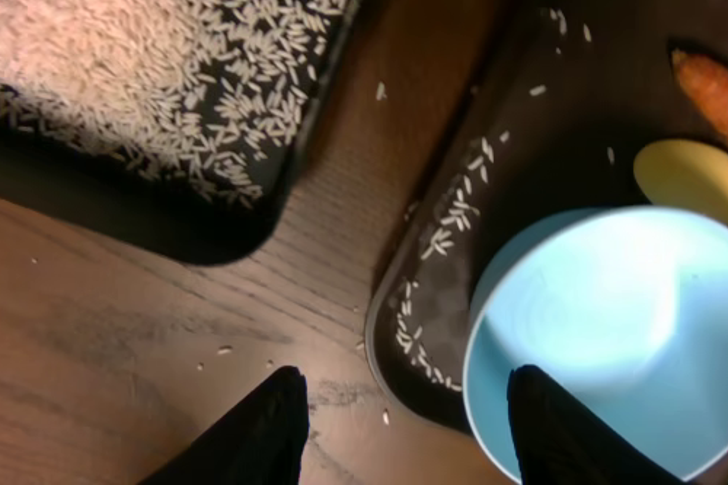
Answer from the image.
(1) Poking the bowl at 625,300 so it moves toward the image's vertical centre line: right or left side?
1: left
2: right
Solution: 2
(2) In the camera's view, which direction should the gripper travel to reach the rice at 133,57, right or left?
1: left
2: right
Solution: 1
